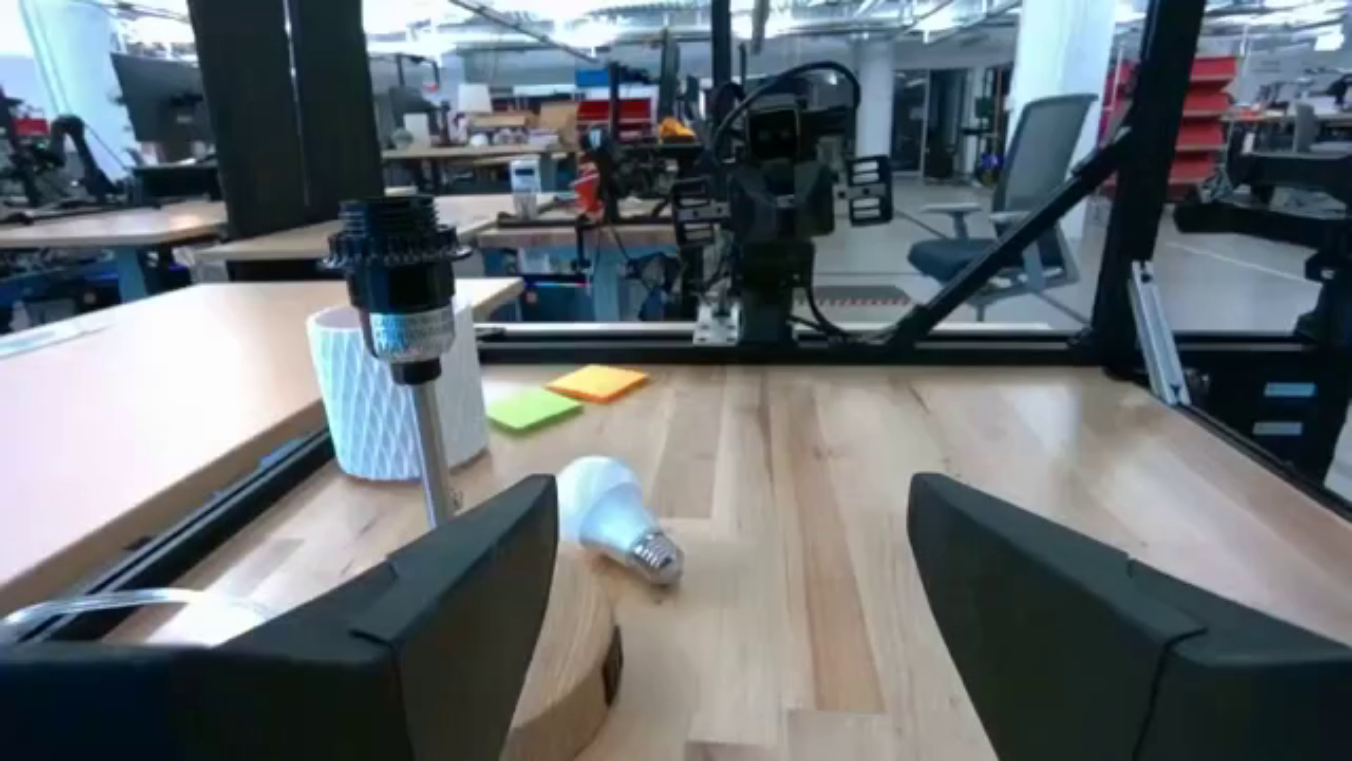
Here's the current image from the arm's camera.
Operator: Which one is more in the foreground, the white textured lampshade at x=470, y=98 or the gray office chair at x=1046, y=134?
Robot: gray office chair
